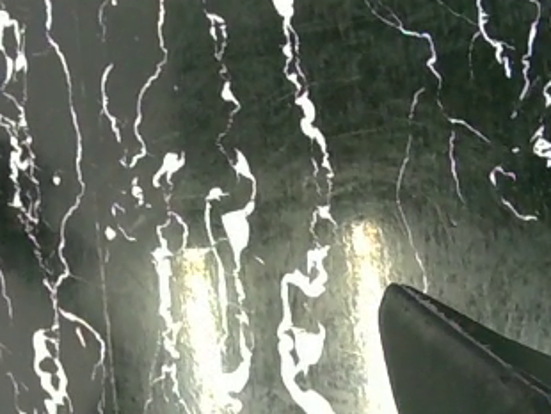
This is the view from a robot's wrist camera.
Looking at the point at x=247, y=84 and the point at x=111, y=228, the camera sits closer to the point at x=247, y=84.
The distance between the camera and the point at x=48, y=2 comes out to 374 millimeters.
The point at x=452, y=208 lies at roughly 275 millimeters from the camera.
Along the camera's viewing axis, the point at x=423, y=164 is 279 millimeters out.
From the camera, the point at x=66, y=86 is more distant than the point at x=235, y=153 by 51 millimeters.
